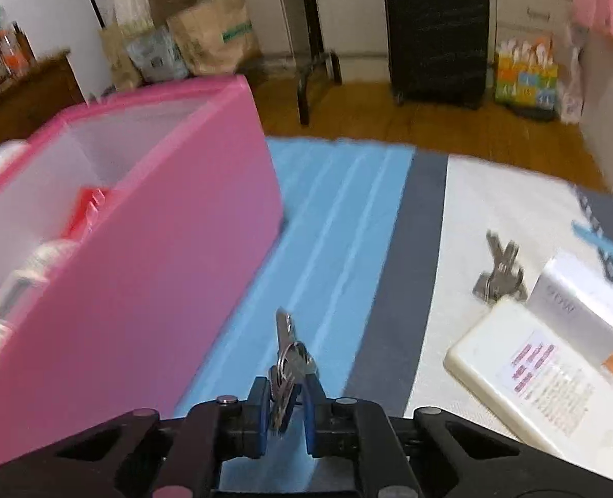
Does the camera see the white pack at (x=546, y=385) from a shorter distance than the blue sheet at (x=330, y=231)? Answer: yes
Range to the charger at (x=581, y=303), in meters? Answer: 0.155 meters.
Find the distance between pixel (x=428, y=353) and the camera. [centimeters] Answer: 19.5 centimeters or so.
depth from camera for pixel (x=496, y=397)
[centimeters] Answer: Looks like 16.3 centimeters.
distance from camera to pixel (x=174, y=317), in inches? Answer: Around 6.8 inches.
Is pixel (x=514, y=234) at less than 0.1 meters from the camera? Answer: no
